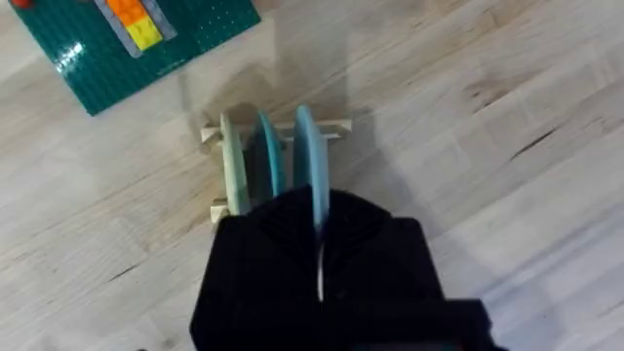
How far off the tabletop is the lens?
It's 31.5 cm up.
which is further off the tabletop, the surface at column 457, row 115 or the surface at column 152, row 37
It's the surface at column 152, row 37.
